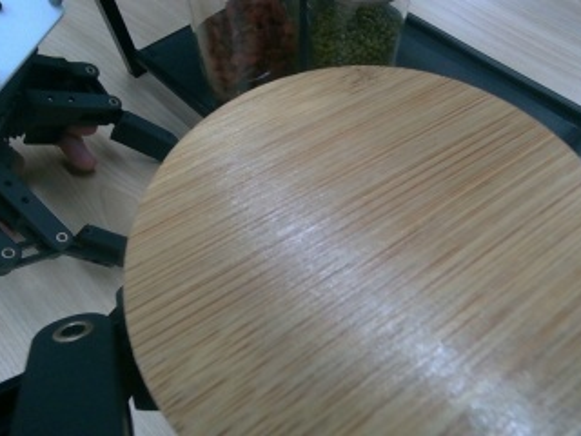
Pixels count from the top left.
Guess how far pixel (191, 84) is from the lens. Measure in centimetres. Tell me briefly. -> Pixel (191, 84) sits 29.3 centimetres from the camera.
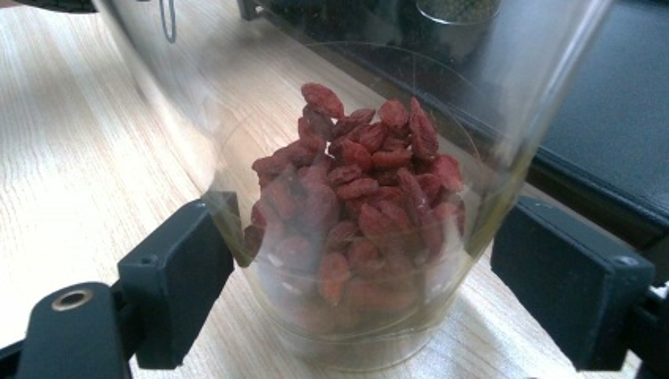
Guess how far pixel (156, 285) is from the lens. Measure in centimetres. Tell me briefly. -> Pixel (156, 285) sits 6.3 centimetres from the camera.
